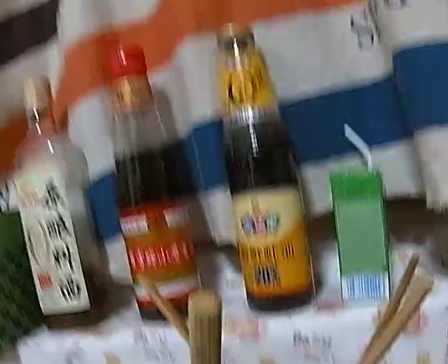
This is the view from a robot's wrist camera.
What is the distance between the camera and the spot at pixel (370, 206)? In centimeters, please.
I'd say 29.9 centimeters.
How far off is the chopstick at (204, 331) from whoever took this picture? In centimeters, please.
8.7 centimeters or so.
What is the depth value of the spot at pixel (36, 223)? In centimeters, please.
It's roughly 35.3 centimeters from the lens.
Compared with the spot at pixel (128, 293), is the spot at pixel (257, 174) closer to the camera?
Yes.
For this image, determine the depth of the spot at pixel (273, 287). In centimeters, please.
31.1 centimeters from the camera.
